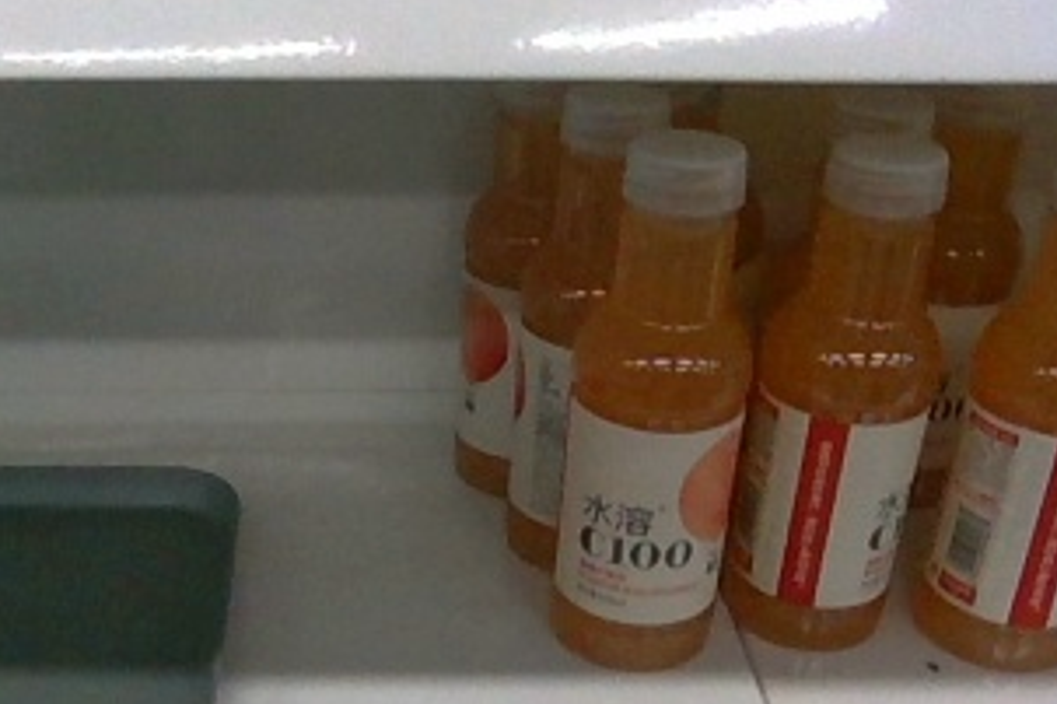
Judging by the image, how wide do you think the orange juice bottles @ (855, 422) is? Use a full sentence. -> To fit around the orange juice bottles @ (855, 422), the fingers should spread 6.3 cm.
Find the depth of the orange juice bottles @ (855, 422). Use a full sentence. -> The depth of the orange juice bottles @ (855, 422) is 48.7 cm.
